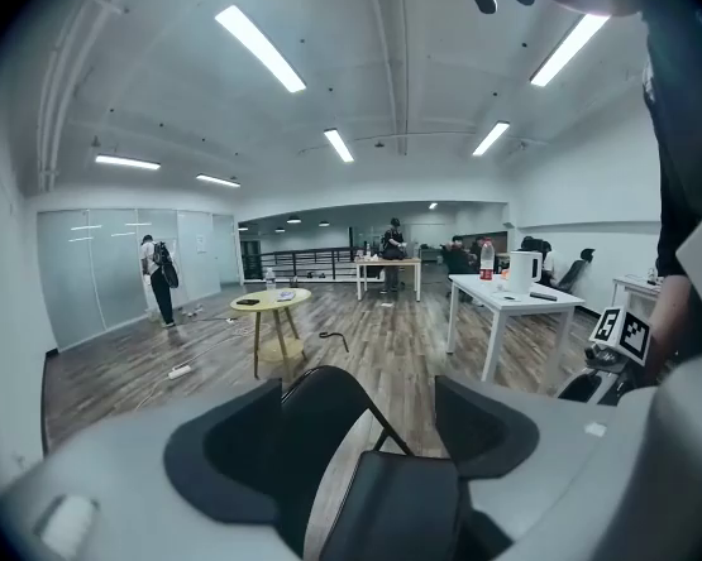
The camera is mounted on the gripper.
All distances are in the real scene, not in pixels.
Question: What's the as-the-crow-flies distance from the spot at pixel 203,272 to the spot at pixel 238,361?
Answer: Around 4.07 m, point to point.

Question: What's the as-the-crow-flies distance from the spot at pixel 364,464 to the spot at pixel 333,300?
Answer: Around 3.28 m, point to point.

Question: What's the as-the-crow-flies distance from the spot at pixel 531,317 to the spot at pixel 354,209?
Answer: Around 4.70 m, point to point.

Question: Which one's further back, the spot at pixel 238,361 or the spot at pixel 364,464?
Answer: The spot at pixel 238,361 is the farther one.

